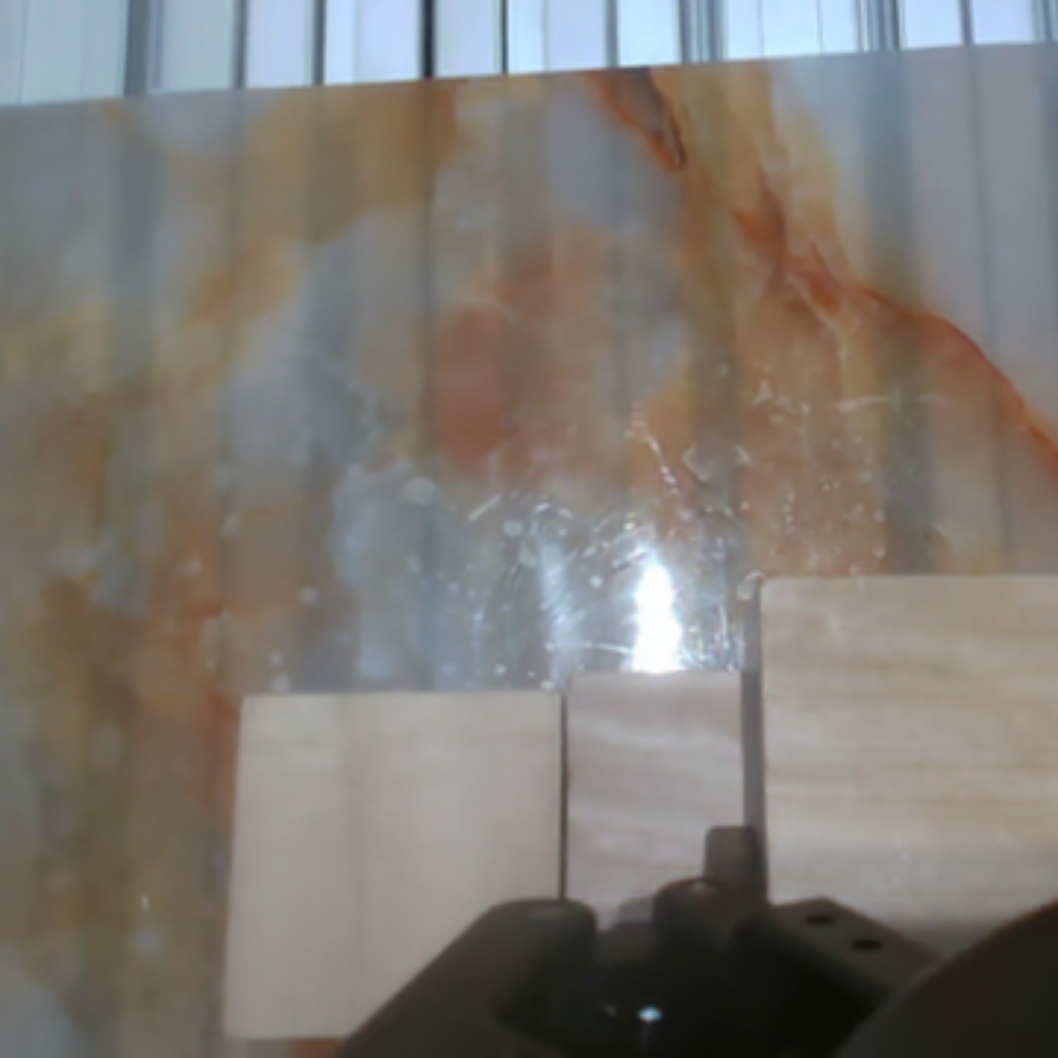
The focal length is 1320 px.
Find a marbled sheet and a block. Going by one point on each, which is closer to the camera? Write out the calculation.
Marbled sheet: pixel (315, 386), depth: about 31.4 cm
Block: pixel (395, 783), depth: about 24.1 cm
Compare the depths: 24.1 < 31.4
Answer: block
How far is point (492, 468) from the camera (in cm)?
31.2
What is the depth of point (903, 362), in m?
0.321
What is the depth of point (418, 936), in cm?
23.6
